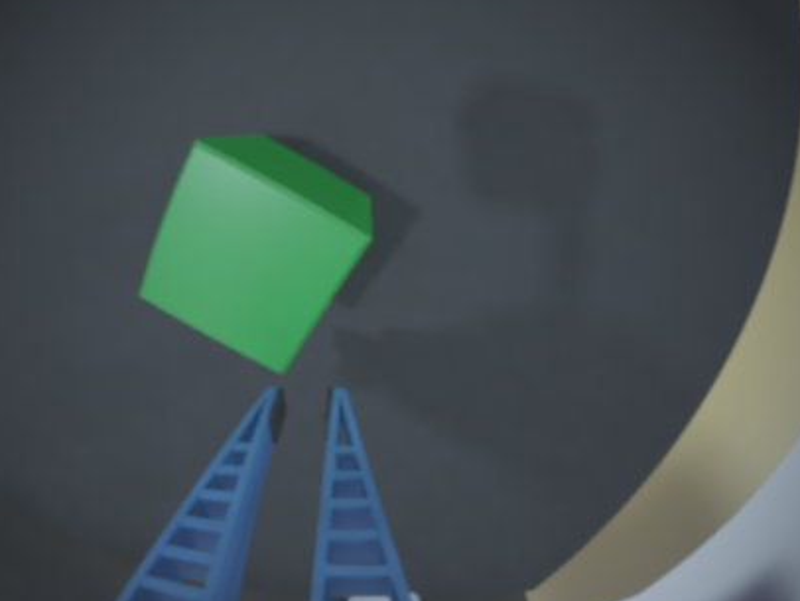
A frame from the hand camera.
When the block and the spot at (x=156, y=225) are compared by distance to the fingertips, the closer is the block.
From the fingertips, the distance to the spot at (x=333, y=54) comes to 0.129 m.
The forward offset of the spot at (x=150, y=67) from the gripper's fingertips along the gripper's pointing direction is 0.051 m.
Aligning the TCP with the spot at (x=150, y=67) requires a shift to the left.
